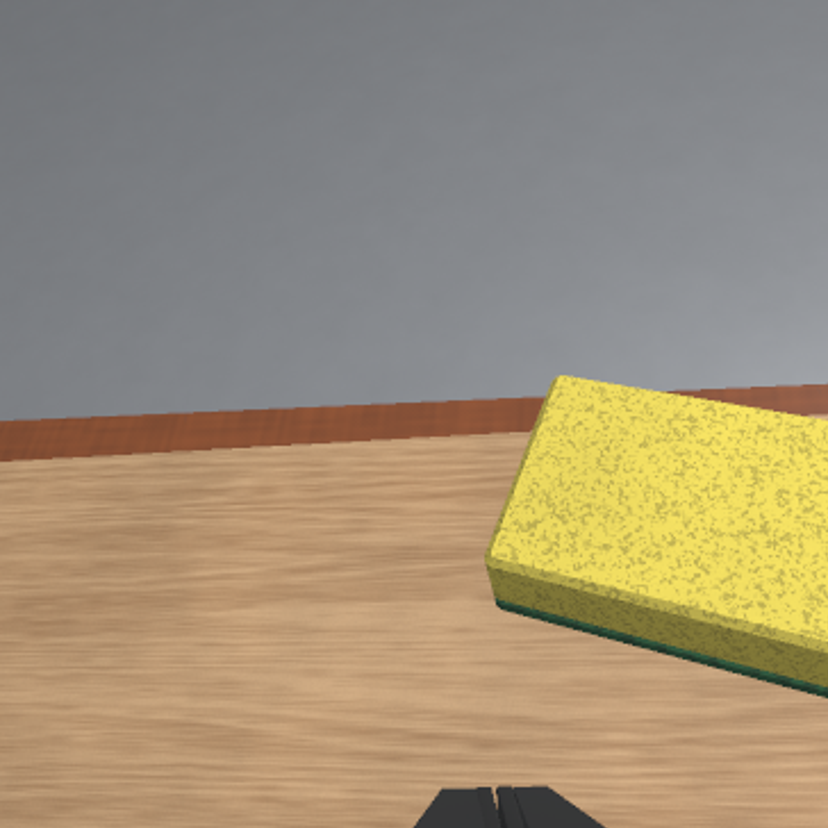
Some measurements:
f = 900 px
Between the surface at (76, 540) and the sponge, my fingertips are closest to the sponge.
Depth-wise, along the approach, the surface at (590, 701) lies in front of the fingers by 110 millimeters.
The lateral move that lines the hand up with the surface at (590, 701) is 35 millimeters right.
